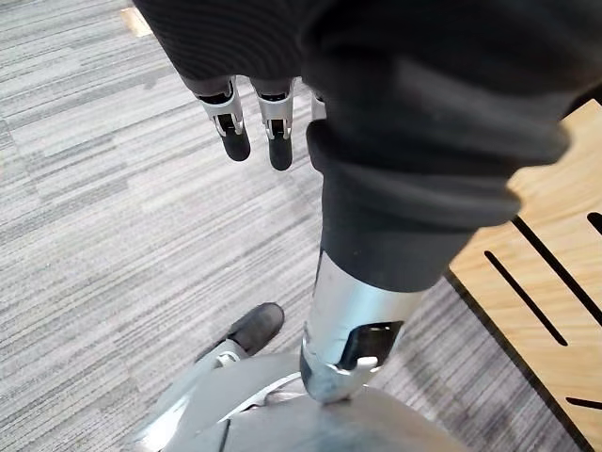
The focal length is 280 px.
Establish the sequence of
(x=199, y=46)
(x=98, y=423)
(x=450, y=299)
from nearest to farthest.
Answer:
(x=199, y=46) → (x=98, y=423) → (x=450, y=299)

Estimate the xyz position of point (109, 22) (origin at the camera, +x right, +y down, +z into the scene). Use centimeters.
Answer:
(-50.7, -53.5, 71.5)

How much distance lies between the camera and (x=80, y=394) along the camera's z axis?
1.456 ft

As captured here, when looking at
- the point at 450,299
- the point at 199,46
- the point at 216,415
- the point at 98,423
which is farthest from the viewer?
the point at 450,299

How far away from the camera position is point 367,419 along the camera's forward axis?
0.279 ft

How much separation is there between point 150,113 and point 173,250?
330mm

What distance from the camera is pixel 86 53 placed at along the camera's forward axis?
2.199 feet

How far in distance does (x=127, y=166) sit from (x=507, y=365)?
0.877 m

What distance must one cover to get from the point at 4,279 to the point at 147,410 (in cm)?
33.9

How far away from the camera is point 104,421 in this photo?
436mm

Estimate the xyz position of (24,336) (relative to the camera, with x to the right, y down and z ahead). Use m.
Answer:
(-0.466, 0.167, 0.459)

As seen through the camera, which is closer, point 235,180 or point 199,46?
point 199,46

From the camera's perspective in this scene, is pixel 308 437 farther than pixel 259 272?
No

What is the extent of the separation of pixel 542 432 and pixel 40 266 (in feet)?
3.224

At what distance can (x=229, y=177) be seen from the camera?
0.618m

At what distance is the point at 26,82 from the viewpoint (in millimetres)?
618

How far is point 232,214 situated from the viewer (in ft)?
1.935

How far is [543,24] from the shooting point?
3.4 centimetres

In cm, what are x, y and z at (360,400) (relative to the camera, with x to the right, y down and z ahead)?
(1.7, 5.7, 9.8)

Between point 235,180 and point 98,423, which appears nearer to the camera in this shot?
point 98,423

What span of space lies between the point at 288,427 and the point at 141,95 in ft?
2.546

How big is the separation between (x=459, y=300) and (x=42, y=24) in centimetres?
116.9

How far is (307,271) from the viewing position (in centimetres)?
57.1
